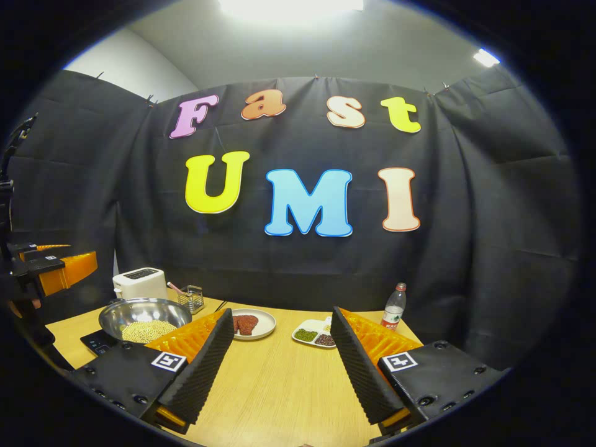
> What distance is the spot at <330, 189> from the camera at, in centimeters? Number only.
80.6
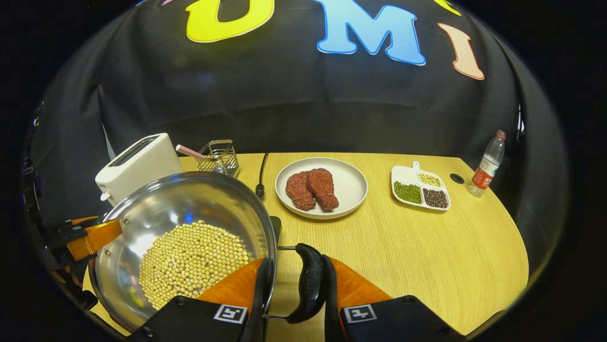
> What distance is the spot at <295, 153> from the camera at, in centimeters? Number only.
59.0
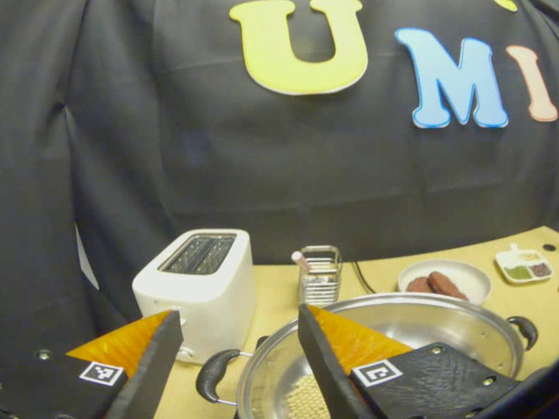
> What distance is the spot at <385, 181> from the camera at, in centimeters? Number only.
63.9
